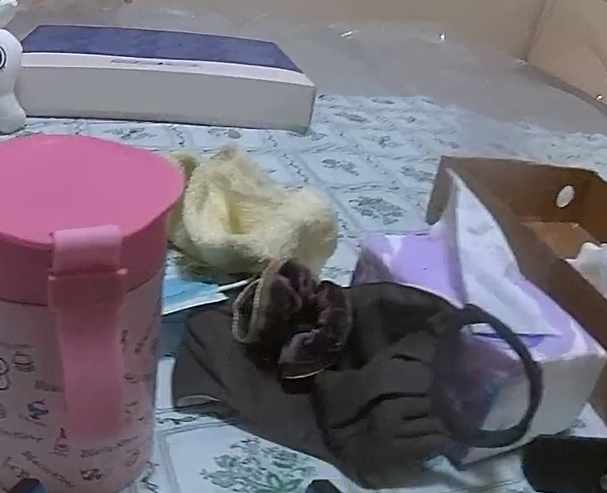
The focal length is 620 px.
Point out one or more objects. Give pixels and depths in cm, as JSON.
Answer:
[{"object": "mask", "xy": [360, 380], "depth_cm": 28.6}, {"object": "pink cup", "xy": [54, 323], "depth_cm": 18.1}]

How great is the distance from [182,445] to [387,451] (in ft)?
0.323

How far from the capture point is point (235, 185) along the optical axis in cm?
46.5

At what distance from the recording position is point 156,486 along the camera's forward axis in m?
0.255

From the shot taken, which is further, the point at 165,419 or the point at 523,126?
the point at 523,126

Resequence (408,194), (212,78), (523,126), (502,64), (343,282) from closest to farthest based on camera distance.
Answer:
(343,282)
(408,194)
(212,78)
(523,126)
(502,64)

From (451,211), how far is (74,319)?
0.242 m

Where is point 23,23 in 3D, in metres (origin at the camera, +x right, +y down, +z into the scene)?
(-0.530, -0.466, 1.088)

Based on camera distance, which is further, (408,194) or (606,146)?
(606,146)

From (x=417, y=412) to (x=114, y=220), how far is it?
168 mm

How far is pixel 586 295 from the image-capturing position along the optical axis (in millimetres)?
381

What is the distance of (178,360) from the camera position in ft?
1.044

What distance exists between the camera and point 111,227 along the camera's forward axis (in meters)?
0.180

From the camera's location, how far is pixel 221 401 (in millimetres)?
300

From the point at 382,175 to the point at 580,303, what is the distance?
0.285 meters

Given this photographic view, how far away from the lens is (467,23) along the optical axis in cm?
172.0

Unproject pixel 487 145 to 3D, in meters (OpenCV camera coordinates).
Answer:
(0.255, -0.143, 0.817)

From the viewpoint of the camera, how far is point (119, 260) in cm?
18.4
